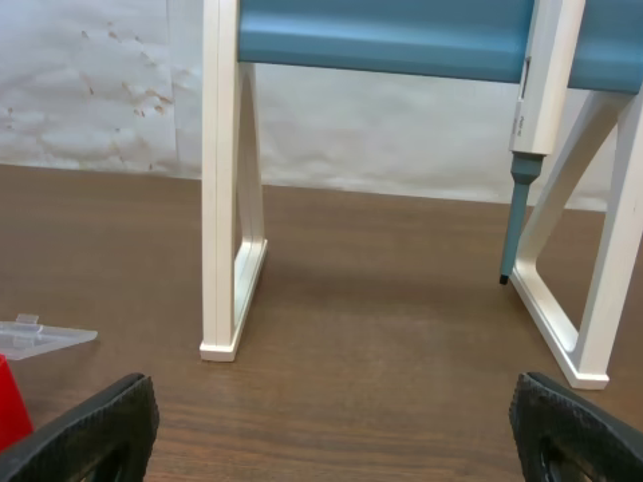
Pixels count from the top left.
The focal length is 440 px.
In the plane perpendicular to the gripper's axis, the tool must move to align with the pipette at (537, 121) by one hundred nineteen millimetres to the right and fifteen millimetres up.
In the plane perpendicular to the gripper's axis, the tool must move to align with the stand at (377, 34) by twenty-two millimetres to the right and sixty millimetres up.
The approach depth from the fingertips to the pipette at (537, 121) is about one hundred ninety-six millimetres.
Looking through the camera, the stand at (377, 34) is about two hundred seventy-four millimetres away.
